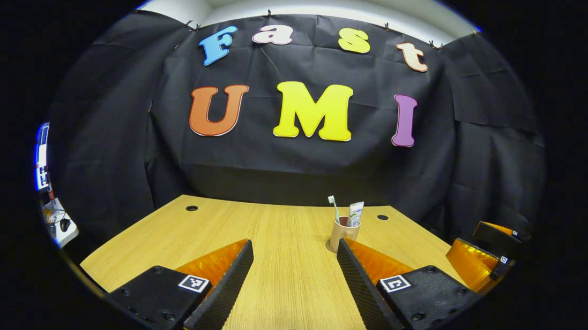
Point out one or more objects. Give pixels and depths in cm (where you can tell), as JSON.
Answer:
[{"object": "toothpaste tube", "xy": [355, 214], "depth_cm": 35.7}, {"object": "toothbrush", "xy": [333, 207]}, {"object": "round coaster", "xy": [328, 243], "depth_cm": 40.0}, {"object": "wooden table", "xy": [181, 239], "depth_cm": 32.3}]

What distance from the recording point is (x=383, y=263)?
0.252 feet

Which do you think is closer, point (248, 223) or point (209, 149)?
point (248, 223)

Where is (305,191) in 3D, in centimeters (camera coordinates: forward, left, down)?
(70.1, -4.7, 12.6)

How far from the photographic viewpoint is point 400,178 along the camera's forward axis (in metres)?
0.71

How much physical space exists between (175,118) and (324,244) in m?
0.81

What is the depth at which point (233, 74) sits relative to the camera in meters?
0.64

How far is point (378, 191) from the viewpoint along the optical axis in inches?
28.32

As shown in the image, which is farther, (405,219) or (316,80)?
(316,80)

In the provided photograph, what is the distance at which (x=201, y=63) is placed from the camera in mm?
609

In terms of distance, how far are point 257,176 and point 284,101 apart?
1.208 feet

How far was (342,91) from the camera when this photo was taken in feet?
2.18

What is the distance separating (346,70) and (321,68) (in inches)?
4.65

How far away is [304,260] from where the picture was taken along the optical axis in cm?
32.6

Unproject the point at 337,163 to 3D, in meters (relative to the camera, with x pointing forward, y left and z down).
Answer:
(0.687, -0.181, -0.009)

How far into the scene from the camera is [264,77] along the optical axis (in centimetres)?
65.3

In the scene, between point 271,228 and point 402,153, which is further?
point 402,153

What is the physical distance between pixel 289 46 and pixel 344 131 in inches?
21.57
